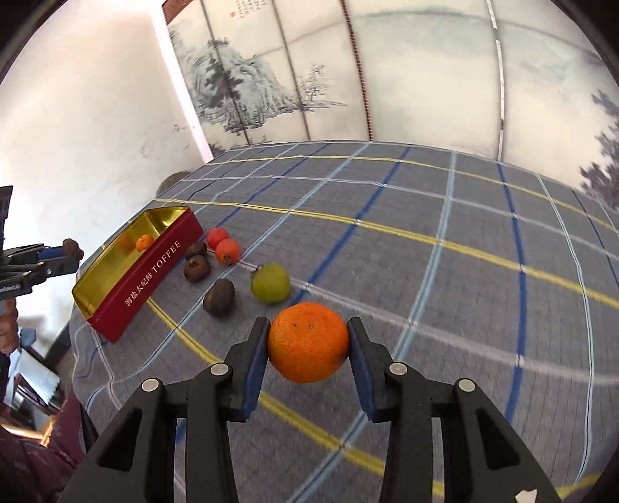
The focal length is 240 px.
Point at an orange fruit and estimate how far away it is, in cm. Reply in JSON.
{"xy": [308, 343], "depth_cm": 9.4}
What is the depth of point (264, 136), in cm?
134.4
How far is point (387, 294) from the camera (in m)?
0.20
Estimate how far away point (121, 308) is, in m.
0.23
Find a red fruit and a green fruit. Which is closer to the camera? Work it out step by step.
Red fruit: at (216, 235), depth ≈ 29.9 cm
Green fruit: at (269, 280), depth ≈ 20.9 cm
Compare the depths: 20.9 < 29.9
Closer to the camera: green fruit
